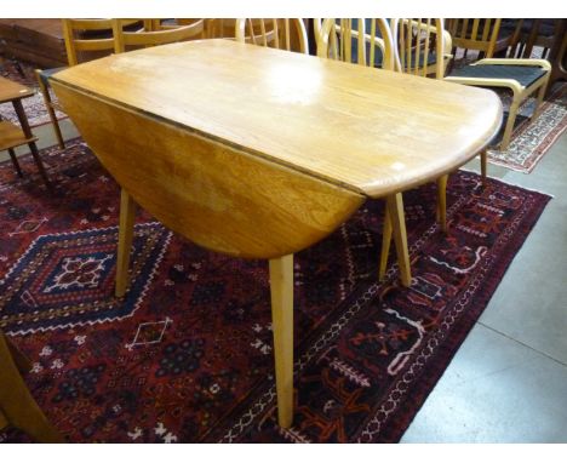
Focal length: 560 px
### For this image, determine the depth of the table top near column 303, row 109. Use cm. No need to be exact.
135 centimetres

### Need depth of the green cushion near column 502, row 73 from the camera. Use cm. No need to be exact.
287 centimetres

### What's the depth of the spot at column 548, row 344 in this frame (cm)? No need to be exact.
171 centimetres

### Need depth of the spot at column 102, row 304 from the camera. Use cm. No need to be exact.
188 centimetres

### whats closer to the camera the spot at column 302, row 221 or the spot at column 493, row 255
The spot at column 302, row 221

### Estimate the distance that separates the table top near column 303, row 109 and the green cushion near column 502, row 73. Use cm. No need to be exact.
194 centimetres

